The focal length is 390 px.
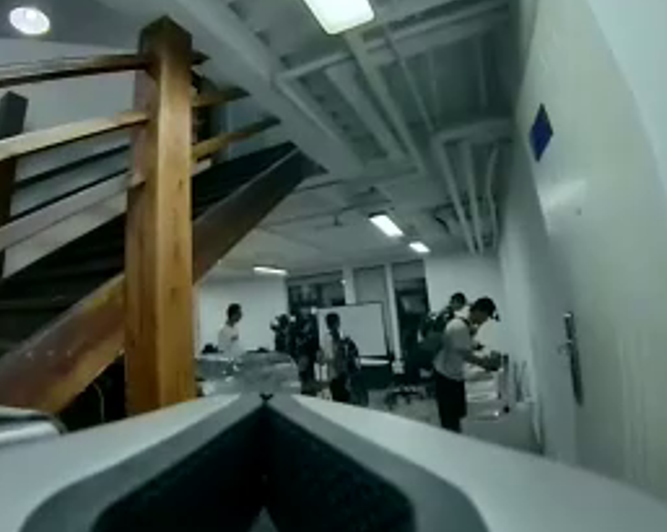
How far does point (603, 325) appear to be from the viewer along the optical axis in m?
1.078

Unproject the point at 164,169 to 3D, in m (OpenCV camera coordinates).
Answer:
(-0.485, -0.273, 1.033)

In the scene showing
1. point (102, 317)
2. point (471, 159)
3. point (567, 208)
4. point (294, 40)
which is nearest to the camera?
point (102, 317)

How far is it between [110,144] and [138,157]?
1646mm

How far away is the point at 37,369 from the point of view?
753 mm

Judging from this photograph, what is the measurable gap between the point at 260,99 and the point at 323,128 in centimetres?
50.5

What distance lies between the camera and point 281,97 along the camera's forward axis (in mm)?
1756

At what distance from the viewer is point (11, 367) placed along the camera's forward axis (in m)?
0.696

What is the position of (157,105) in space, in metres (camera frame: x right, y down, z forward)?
(-0.529, -0.484, 1.034)

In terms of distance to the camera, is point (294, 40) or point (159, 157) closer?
point (159, 157)

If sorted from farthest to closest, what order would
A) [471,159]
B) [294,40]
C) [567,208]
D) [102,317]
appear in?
[471,159]
[294,40]
[567,208]
[102,317]

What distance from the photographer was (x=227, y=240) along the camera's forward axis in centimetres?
154.0

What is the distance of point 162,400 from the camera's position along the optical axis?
93.9cm

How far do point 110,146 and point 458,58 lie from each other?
2.237m

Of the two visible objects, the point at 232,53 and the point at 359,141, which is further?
the point at 359,141

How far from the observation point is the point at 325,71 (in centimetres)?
158.8

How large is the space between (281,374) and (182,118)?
1148mm

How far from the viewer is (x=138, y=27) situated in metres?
1.127

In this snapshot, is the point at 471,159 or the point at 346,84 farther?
the point at 471,159

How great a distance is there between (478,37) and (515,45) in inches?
10.88

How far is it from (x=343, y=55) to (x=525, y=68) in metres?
0.716

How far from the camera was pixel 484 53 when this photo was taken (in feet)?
5.585

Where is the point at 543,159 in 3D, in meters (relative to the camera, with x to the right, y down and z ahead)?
(0.805, -0.379, 1.392)
